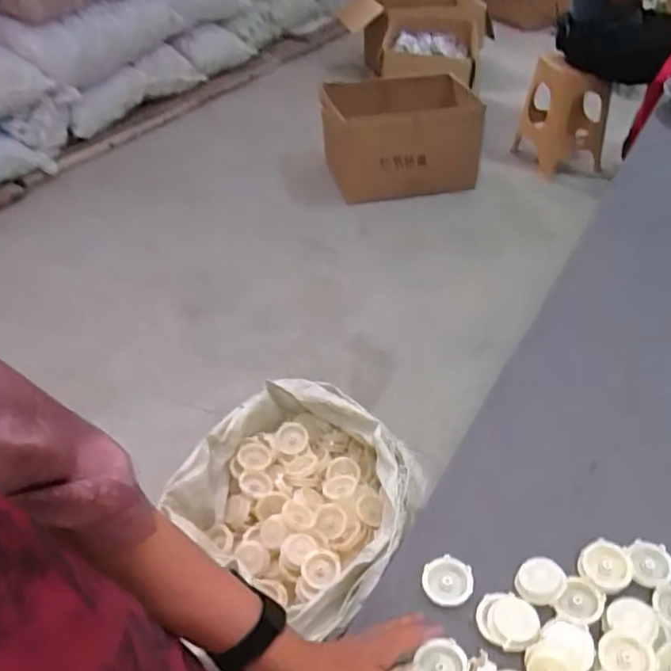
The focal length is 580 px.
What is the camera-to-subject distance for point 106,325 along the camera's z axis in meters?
2.207

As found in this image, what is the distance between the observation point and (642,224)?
4.801ft

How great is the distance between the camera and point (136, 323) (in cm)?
222.4

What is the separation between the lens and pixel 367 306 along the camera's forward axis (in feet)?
7.443

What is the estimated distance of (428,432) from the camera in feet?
5.485

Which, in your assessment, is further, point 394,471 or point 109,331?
point 109,331

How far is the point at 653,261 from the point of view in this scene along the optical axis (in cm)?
145.7

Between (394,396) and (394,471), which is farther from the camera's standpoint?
(394,396)

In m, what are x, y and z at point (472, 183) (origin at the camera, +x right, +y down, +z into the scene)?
(0.667, -0.676, 2.802)

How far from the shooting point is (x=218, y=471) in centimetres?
98.6

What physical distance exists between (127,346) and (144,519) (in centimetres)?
183.2

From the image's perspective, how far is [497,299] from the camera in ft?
6.957

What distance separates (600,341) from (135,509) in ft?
4.706

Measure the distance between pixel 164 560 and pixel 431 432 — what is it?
1.330 metres

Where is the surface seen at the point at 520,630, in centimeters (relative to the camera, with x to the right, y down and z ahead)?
(20.4, 32.4, 56.9)

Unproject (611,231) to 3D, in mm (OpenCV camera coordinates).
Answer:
(750, -264, 1537)

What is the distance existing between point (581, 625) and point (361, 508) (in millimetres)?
430

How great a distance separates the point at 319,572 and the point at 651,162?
1.289 m

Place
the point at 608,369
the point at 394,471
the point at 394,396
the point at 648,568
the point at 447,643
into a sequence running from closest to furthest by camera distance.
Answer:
the point at 447,643 → the point at 648,568 → the point at 394,471 → the point at 608,369 → the point at 394,396

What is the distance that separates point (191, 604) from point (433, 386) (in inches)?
54.56

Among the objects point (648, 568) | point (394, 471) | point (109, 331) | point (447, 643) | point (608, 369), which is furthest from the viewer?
point (109, 331)

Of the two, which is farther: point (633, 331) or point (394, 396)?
point (394, 396)

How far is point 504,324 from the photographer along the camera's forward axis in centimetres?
197.2
